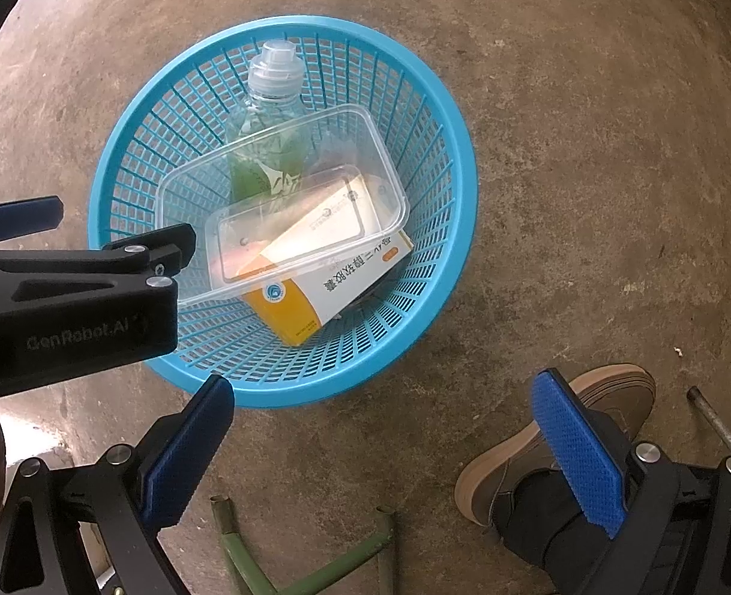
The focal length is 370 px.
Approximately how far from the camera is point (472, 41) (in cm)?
33.4

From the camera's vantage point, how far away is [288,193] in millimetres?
258

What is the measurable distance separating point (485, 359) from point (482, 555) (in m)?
0.278

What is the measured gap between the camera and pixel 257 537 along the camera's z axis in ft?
1.243

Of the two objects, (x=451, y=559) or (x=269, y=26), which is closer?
(x=269, y=26)

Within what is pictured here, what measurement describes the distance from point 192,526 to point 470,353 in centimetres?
39.5

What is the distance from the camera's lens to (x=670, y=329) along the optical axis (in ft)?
1.136

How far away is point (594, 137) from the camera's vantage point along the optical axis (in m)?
0.338

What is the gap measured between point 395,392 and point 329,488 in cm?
14.1

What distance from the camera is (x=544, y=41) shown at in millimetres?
331

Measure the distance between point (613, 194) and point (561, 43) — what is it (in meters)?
0.202

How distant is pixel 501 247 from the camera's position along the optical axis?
1.207 feet

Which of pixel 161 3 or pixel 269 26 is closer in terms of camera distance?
pixel 269 26

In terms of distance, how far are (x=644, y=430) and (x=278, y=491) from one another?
1.521ft

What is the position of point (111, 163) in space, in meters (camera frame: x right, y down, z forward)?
(-0.175, -0.087, 0.197)

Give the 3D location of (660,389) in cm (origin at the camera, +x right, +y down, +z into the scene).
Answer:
(37.2, 12.5, 34.9)

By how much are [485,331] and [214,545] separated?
418 millimetres

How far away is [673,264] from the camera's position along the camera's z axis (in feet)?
1.124

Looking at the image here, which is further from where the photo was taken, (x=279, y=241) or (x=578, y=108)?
(x=578, y=108)

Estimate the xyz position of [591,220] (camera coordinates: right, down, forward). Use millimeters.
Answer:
(248, -82, 346)

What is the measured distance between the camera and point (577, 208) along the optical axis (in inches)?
13.60
